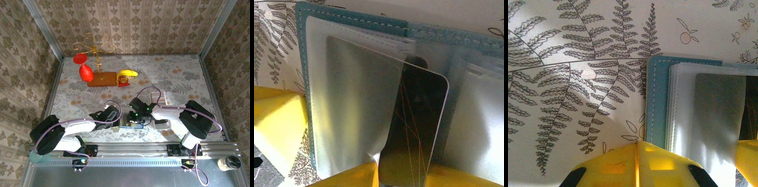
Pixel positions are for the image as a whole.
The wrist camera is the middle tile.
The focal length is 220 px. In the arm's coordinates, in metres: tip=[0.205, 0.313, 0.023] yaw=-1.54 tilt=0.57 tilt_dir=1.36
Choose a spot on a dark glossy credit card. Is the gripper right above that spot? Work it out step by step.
Dark glossy credit card: at (416, 118)
Spot straight below the gripper: (398, 173)
Offset right in the image ≈ 0.009 m
Offset up in the image ≈ 0.027 m
Image right, in the arm's axes = (cos(yaw), sin(yaw)) = (cos(-1.54), sin(-1.54)) = (0.031, -1.000)
Image up, in the arm's axes = (-sin(yaw), cos(yaw)) = (1.000, 0.031)
Move = offset right * image right + offset up * image up = 0.009 * (0.031, -1.000) + 0.027 * (1.000, 0.031) = (0.027, -0.008) m
Target = tip + move = (0.205, 0.313) + (0.027, -0.008) = (0.232, 0.305) m
Distance to move = sqrt(0.027^2 + (-0.008)^2) = 0.028 m
Lined up (within 0.02 m)? 0.028 >= 0.02, so no
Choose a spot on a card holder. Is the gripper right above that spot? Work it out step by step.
Card holder: at (355, 20)
Spot straight below the gripper: (398, 173)
Offset right in the image ≈ -0.021 m
Offset up in the image ≈ 0.062 m
Image right, in the arm's axes = (cos(yaw), sin(yaw)) = (cos(-1.54), sin(-1.54)) = (0.031, -1.000)
Image up, in the arm's axes = (-sin(yaw), cos(yaw)) = (1.000, 0.031)
Move = offset right * image right + offset up * image up = -0.021 * (0.031, -1.000) + 0.062 * (1.000, 0.031) = (0.061, 0.023) m
Target = tip + move = (0.205, 0.313) + (0.061, 0.023) = (0.266, 0.336) m
Distance to move = sqrt(0.061^2 + 0.023^2) = 0.065 m
Lined up (within 0.02 m)? 0.065 >= 0.02, so no
